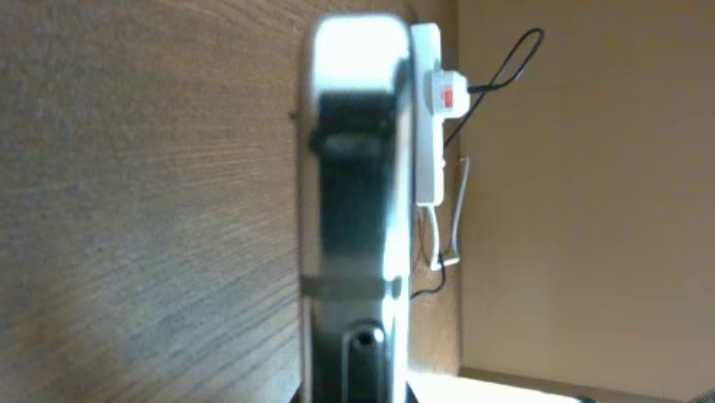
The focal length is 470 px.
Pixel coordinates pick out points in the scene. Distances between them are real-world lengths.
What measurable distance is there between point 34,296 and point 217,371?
92 mm

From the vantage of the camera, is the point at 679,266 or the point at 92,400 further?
the point at 679,266

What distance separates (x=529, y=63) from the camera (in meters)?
0.804

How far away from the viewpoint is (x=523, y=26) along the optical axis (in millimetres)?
801

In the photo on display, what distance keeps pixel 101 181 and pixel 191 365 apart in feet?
0.270

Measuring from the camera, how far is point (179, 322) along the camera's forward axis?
7.13 inches

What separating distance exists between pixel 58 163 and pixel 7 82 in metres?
0.024

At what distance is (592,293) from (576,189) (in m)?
0.187

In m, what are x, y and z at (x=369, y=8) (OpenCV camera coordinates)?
(0.010, -0.159, 0.394)

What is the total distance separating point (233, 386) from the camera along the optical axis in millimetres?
212

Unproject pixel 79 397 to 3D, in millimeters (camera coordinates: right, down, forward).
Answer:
(-84, 59, 140)

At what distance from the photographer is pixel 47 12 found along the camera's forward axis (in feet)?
0.441

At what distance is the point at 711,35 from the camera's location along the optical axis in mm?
697

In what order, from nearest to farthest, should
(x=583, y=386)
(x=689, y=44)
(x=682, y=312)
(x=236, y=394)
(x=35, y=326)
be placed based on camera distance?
(x=35, y=326) → (x=236, y=394) → (x=689, y=44) → (x=682, y=312) → (x=583, y=386)

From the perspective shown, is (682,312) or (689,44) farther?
(682,312)

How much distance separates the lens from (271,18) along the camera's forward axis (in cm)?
24.8

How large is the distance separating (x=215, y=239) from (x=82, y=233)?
64mm

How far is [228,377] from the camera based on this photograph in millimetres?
210

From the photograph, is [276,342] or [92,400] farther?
[276,342]

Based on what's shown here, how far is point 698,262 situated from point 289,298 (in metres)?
0.763

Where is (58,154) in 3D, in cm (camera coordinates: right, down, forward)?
(-8.6, -1.3, 13.6)

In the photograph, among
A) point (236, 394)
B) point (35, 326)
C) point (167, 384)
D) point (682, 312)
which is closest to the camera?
point (35, 326)

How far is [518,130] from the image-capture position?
826mm
